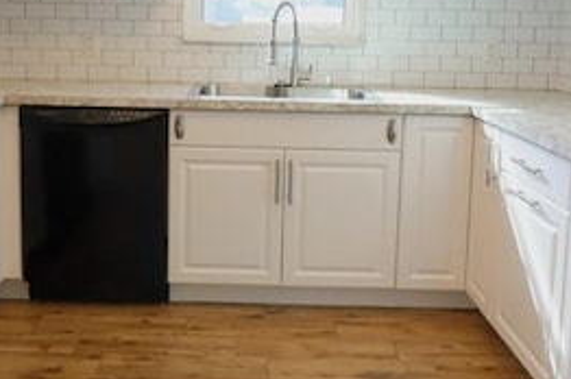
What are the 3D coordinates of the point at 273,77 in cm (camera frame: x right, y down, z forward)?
(-6, -59, 335)

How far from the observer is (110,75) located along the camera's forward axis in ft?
10.8

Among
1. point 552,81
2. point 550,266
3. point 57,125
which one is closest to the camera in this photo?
point 550,266

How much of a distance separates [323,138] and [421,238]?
1.98 ft

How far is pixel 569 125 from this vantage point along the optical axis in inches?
90.8

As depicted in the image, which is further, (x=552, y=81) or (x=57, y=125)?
(x=552, y=81)

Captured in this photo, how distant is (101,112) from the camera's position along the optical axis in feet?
8.90

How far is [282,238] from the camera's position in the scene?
9.55 ft

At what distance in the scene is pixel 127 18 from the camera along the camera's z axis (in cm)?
323

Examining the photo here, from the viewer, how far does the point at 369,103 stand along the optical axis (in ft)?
9.00

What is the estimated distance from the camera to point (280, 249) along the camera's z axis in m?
2.92

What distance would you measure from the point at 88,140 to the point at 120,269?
58 centimetres

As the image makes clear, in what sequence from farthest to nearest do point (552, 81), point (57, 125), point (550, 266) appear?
1. point (552, 81)
2. point (57, 125)
3. point (550, 266)

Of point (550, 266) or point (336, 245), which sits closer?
point (550, 266)

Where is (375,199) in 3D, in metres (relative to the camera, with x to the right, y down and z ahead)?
(0.38, 0.03, 2.87)

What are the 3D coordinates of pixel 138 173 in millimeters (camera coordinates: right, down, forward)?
(-627, -77, 2782)

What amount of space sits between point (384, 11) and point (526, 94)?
2.59 feet

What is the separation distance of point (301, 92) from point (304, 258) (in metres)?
0.82

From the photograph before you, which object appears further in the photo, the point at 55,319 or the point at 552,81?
the point at 552,81

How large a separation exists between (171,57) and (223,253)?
1.07 metres

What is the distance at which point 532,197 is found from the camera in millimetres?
2276

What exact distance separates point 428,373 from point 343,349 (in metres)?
0.33

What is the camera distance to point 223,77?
334 centimetres
